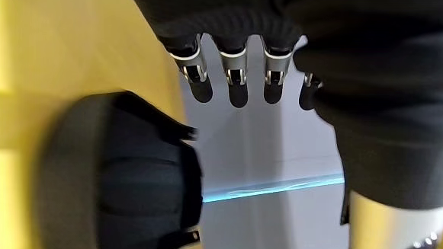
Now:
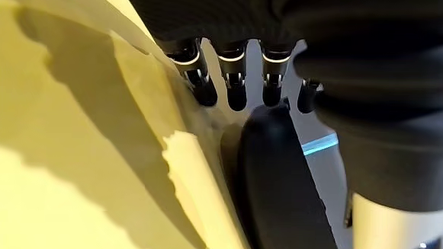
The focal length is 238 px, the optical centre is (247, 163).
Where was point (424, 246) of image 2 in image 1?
on the gripper
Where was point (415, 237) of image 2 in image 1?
on the gripper
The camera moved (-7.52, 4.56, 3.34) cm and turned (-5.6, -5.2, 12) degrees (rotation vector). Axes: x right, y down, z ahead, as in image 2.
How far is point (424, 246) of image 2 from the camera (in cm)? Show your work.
Same point in image 1: it moves with the camera, so can't triangulate
Estimated depth ≈ 7.1 cm
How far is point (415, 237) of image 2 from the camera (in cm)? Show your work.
Same point in image 1: it moves with the camera, so can't triangulate
Estimated depth ≈ 6.9 cm
